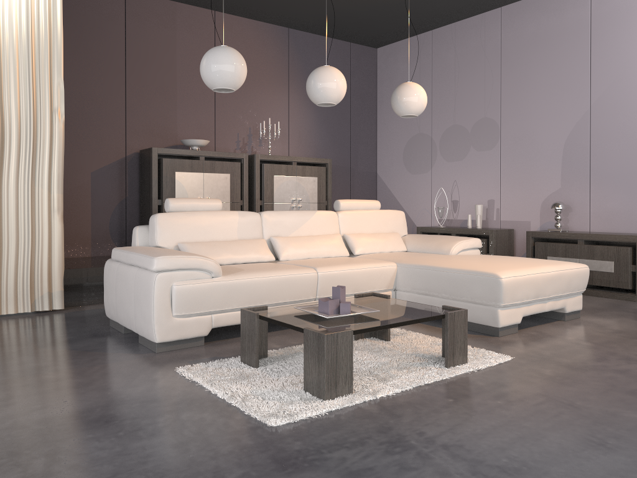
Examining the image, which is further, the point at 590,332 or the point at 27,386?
the point at 590,332

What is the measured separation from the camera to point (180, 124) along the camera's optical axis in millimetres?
5973

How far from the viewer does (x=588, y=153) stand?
17.5 ft

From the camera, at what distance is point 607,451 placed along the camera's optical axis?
1.79 meters

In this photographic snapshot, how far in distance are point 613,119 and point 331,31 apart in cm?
345

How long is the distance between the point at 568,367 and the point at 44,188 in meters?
3.69

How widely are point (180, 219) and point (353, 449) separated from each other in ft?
7.59

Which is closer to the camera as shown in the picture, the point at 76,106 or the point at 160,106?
the point at 76,106

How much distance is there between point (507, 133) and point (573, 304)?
105 inches

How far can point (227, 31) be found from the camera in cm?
630

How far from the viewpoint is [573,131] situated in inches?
214

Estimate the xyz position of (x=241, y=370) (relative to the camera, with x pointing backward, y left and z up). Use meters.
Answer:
(-2.63, 0.37, -0.76)

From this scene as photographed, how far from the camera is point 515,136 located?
235 inches

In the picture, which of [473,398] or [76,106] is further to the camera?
[76,106]

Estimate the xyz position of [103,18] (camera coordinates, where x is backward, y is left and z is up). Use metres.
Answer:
(-5.48, 2.14, 1.92)

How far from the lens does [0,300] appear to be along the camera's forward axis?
3.97 metres

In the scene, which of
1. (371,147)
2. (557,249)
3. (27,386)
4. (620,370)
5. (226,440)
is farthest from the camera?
(371,147)

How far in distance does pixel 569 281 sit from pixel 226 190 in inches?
137

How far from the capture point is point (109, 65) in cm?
552

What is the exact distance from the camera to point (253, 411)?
2.13m

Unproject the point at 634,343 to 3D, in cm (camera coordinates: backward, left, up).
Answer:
(-321, -185, -77)

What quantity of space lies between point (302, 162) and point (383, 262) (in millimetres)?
2761

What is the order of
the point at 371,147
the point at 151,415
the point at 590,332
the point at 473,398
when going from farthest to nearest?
the point at 371,147, the point at 590,332, the point at 473,398, the point at 151,415
